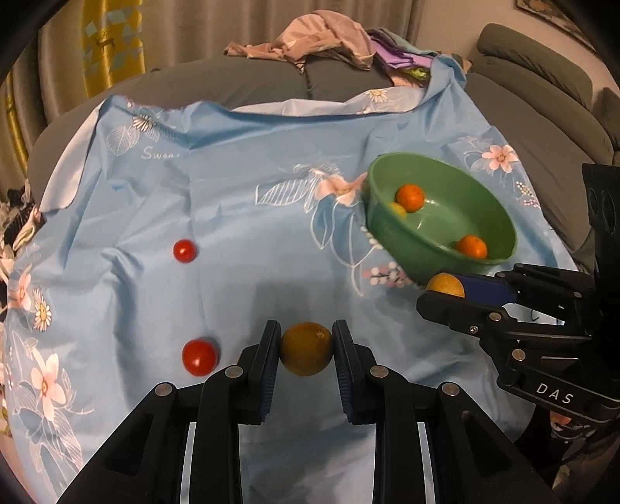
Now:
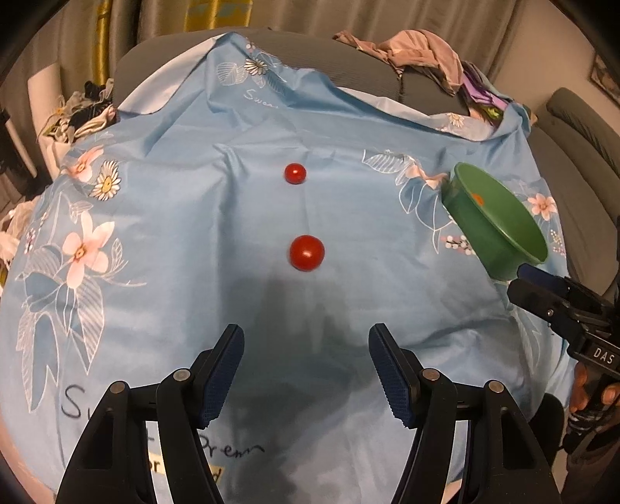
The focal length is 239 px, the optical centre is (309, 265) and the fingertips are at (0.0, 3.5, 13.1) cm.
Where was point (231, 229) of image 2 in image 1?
[134, 347]
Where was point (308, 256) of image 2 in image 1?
[197, 364]
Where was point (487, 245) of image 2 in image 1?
[426, 263]
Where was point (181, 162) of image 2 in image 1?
[84, 278]
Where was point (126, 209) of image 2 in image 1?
[61, 337]
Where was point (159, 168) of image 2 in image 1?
[70, 290]
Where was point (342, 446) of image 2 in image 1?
out of view
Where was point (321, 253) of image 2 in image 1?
[214, 353]
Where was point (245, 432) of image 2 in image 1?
out of view
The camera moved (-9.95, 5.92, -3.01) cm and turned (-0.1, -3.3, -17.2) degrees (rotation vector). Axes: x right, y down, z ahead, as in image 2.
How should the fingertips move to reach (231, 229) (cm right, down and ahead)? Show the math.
In image 1: (134, 347)
Lens distortion: too large to triangulate
Depth by eye: about 21.3 cm
Right of the camera: about -7.2 cm
Down from the camera: about -3.4 cm
Offset = (right, down, depth) - fingertips = (-7.2, -3.4, 21.3) - (0.0, 3.5, 13.1) = (-7.2, -6.9, 8.2) cm
Between the fingers? no
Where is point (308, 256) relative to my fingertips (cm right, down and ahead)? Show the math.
In image 1: (197, 364)
Lens distortion: too large to triangulate
Depth by eye: about 20.1 cm
Right of the camera = (x - centre x) * depth / focal length = (308 - 309) * 20.1 / 239 = -0.1 cm
Down from the camera = (y - centre y) * depth / focal length = (256 - 265) * 20.1 / 239 = -0.8 cm
Offset = (right, down, depth) - fingertips = (-0.1, -0.8, 20.1) - (0.0, 3.5, 13.1) = (-0.1, -4.3, 7.0) cm
Between the fingers? no
